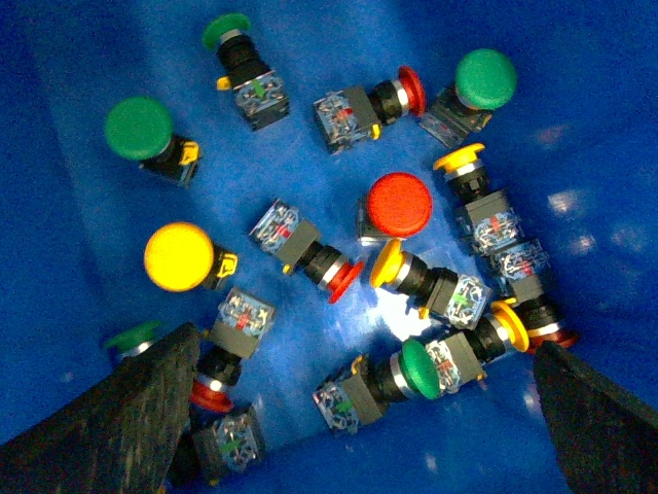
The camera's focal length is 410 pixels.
Right now, the yellow cap at column 176, row 257 is 16.0 cm from the gripper tips.
In this image, the red cap at column 402, row 204 sits on the gripper's right.
From the lens, the red cap at column 402, row 204 is about 23.7 cm away.
